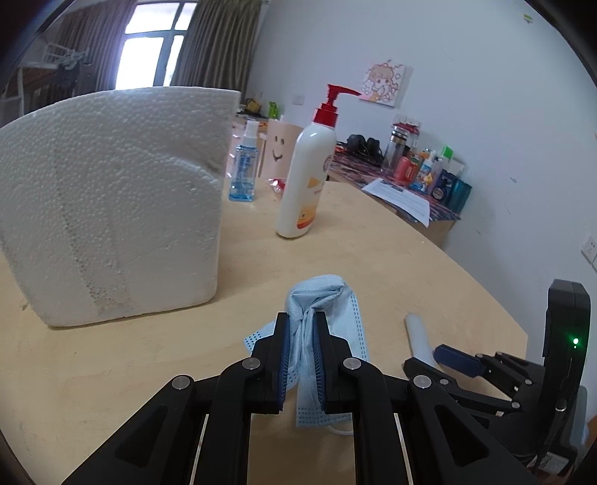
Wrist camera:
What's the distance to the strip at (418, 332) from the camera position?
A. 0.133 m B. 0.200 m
B
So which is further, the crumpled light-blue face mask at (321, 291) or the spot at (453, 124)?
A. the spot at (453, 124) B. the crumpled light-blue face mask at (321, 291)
A
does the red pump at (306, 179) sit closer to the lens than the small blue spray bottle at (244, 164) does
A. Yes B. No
A
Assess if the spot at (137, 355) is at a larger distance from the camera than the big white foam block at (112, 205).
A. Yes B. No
A
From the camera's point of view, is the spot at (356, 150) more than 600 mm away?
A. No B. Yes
B
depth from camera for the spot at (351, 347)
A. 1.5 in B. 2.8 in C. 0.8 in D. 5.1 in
D
